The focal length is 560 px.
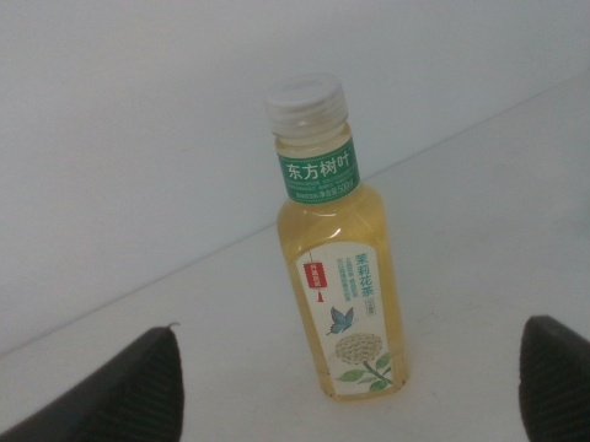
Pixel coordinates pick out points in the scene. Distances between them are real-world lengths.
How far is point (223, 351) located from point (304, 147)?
21.6cm

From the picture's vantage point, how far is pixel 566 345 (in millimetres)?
97

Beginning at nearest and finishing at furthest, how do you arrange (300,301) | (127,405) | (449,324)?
1. (127,405)
2. (300,301)
3. (449,324)

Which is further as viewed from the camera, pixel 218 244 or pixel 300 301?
pixel 218 244

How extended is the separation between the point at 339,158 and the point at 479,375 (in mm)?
180

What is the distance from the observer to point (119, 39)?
439 mm

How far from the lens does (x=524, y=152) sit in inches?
22.52

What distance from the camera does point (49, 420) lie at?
0.083 metres

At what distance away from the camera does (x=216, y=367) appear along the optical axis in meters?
0.416

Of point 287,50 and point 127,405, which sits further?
point 287,50

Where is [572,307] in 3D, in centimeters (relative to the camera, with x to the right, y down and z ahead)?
(19.6, 6.1, 38.1)

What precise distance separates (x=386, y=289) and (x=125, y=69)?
27.9 centimetres

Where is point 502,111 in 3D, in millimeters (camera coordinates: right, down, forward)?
(251, -134, 661)

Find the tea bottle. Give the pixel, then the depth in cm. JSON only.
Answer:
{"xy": [334, 251], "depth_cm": 28.9}

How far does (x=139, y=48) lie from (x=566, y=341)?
419mm

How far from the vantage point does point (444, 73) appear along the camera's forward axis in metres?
0.594

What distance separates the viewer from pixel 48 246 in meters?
0.480

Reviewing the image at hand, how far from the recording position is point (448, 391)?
34.9 cm
